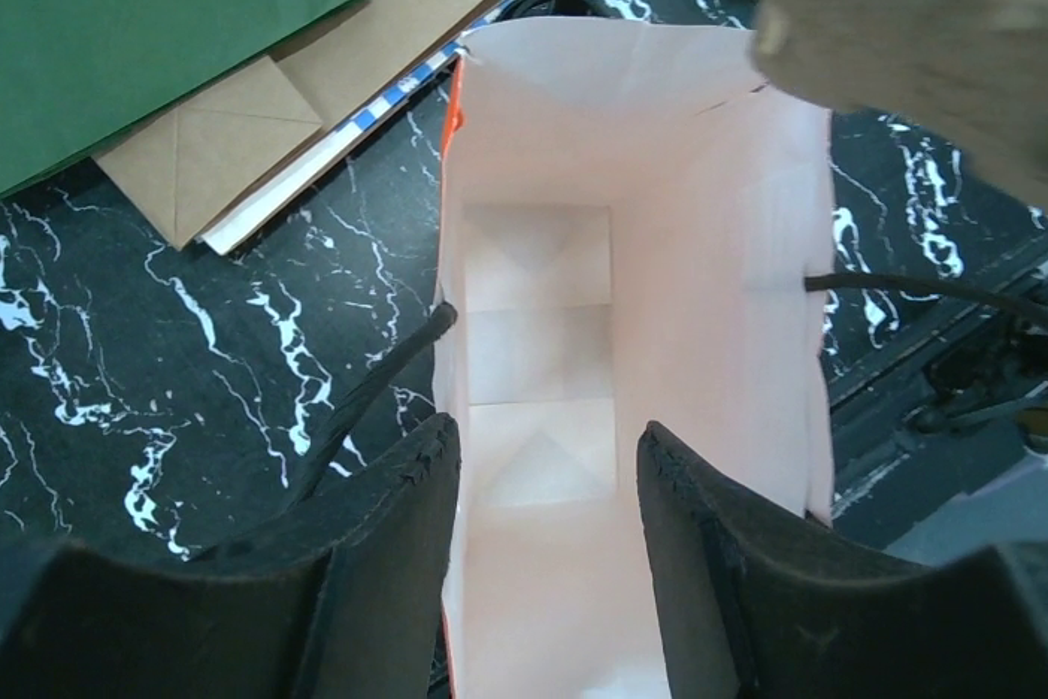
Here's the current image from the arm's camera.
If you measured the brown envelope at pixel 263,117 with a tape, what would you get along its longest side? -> 11.6 centimeters
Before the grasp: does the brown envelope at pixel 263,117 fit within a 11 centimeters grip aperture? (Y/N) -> Y
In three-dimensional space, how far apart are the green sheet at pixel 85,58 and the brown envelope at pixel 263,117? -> 9.5 centimeters
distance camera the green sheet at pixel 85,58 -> 35.0 centimeters
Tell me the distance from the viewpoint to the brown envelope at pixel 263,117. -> 37.0 centimeters
